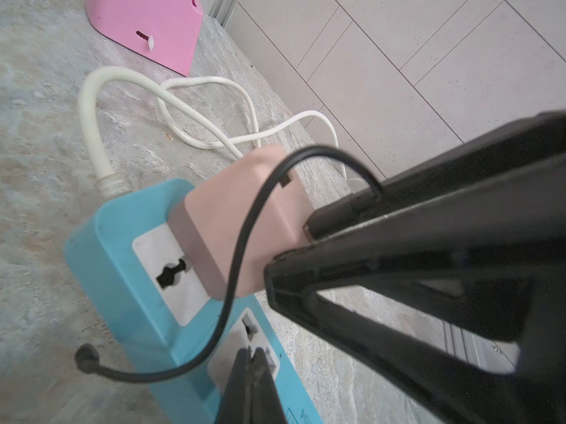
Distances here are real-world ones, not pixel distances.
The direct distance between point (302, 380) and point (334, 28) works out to 56.7 cm.
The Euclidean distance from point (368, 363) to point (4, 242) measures 15.3 cm.
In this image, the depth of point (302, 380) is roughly 16.5 cm.
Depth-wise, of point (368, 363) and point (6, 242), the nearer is point (368, 363).
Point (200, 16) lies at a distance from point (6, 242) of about 28.4 cm.
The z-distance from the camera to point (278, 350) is 12.7 cm.
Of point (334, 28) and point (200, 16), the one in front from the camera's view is point (200, 16).
